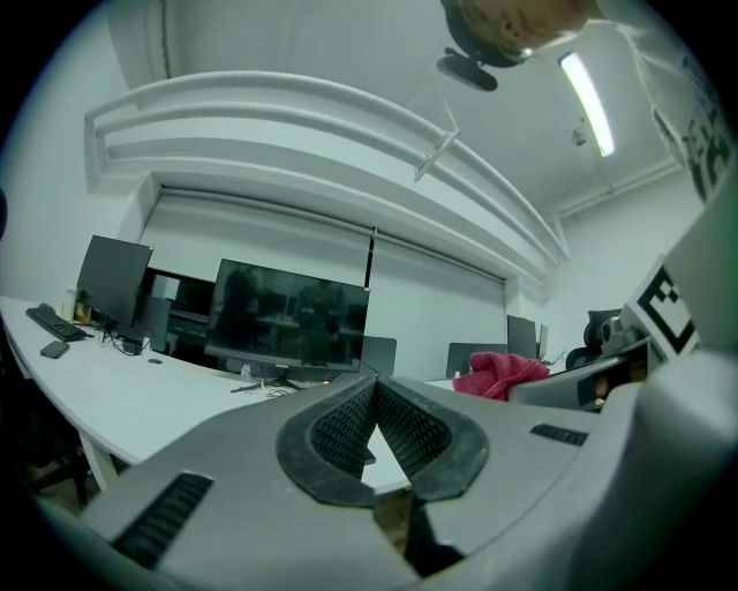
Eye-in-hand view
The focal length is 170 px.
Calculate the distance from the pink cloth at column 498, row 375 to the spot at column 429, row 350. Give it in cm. Looks like 126.0cm.
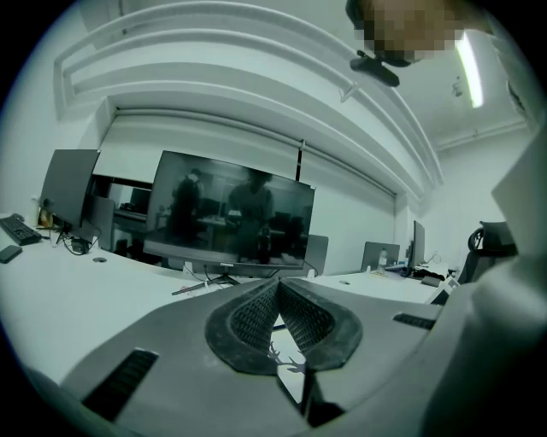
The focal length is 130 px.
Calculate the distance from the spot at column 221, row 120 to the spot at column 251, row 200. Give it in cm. Looks like 80.9cm.
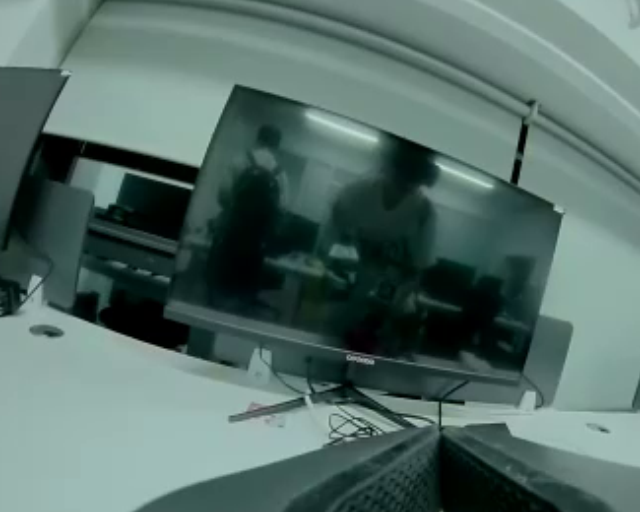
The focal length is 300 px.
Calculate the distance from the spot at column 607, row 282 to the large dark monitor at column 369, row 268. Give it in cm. Looks like 110.3cm.
